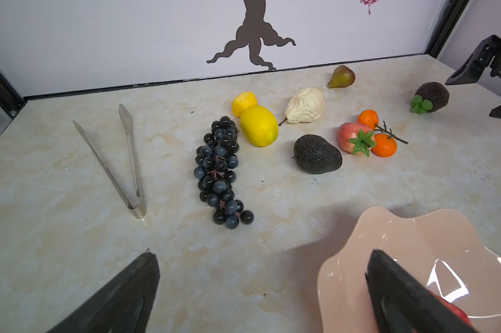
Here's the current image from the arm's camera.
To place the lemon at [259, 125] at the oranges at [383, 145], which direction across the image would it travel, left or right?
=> Right
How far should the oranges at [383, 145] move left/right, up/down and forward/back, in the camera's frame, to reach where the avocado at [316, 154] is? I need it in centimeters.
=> 13 cm left, 1 cm down, 5 cm back
